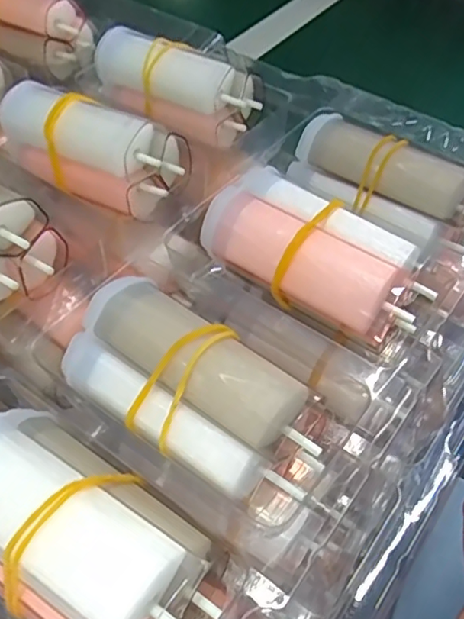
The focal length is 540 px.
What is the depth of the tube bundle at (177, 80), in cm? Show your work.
Opposite edges: (96, 45), (247, 120)
Physical size ~ 7.0 cm
Size in the image = sqrt((247 - 96)**2 + (120 - 45)**2) = 169 px
Distance = focal length * physical size / size in the image = 540 * 7.0 / 169 = 22.4 cm
